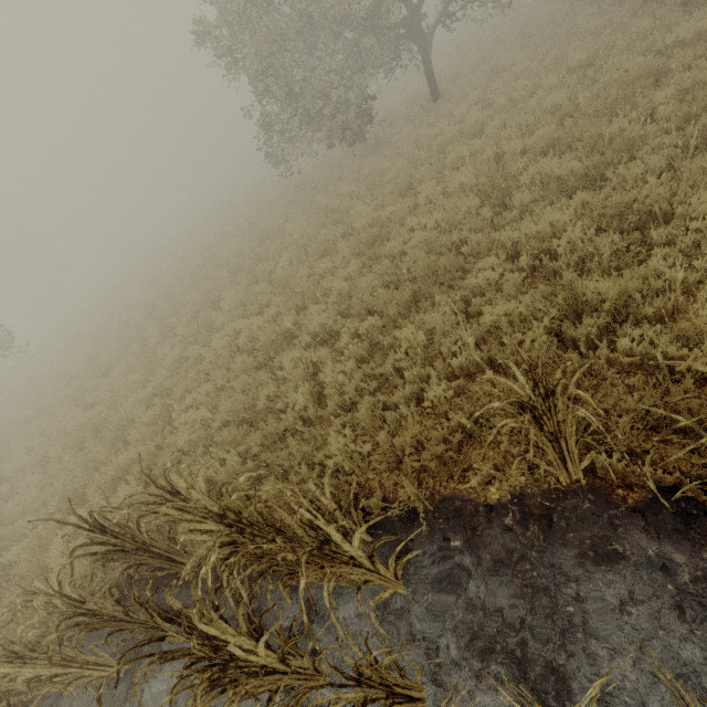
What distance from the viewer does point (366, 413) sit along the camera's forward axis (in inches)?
178

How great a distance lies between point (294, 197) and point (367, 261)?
38.4 ft

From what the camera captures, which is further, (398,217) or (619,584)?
(398,217)

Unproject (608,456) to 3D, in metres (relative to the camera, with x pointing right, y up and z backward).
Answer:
(2.36, -0.96, -3.27)

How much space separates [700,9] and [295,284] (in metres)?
11.5

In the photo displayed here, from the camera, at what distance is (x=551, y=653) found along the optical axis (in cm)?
266

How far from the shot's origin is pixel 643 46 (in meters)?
8.05

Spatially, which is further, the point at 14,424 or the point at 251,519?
the point at 14,424

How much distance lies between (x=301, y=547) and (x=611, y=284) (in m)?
4.08

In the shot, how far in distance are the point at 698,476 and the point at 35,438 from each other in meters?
15.2

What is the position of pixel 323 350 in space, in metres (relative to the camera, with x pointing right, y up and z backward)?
(-0.55, 0.05, -6.44)

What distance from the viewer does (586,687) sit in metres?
2.47

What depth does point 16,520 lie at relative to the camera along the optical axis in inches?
323

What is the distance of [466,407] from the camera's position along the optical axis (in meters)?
3.98

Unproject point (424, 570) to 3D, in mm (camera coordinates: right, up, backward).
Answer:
(698, -2125, -3461)

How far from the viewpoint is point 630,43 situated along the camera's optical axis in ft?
29.4

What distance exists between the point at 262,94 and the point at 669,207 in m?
14.7

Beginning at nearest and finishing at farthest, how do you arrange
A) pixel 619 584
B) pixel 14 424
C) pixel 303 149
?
1. pixel 619 584
2. pixel 14 424
3. pixel 303 149

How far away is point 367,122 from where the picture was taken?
16109 millimetres

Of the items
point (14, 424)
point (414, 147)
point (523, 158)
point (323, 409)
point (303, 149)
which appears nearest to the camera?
point (323, 409)

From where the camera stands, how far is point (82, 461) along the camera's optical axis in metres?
8.56

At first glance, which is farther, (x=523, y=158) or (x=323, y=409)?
(x=523, y=158)
